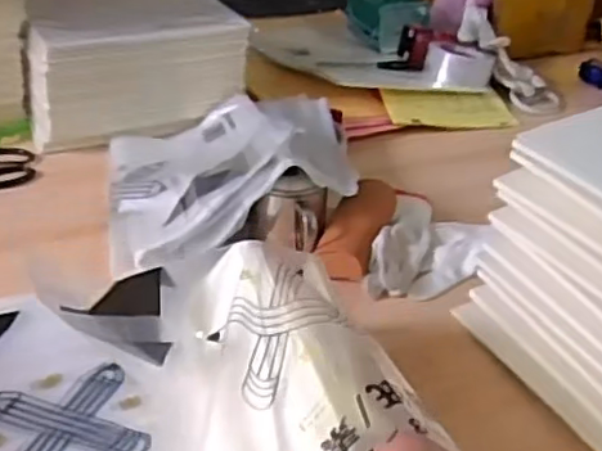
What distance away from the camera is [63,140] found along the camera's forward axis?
1.04m

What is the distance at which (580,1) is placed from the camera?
1.38m

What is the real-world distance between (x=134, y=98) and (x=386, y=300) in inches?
18.04

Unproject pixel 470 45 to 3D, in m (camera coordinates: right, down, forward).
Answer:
(0.266, -0.278, 1.269)

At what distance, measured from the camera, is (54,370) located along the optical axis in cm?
70.0

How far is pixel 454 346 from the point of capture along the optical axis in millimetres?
747

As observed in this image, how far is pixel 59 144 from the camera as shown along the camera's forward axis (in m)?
1.04

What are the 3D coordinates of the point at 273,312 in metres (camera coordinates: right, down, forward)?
(-0.020, 0.064, 0.564)

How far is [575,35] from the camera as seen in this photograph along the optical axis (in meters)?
1.42

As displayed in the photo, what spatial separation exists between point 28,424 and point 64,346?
0.09m

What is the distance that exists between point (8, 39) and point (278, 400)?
739 mm

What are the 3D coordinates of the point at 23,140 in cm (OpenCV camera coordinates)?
(-36.2, -10.7, 105.7)

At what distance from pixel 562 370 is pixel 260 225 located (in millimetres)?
350

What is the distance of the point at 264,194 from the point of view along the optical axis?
0.81m

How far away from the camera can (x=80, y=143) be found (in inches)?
41.25

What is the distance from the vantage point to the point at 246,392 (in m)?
0.51

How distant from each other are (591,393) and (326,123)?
502 millimetres
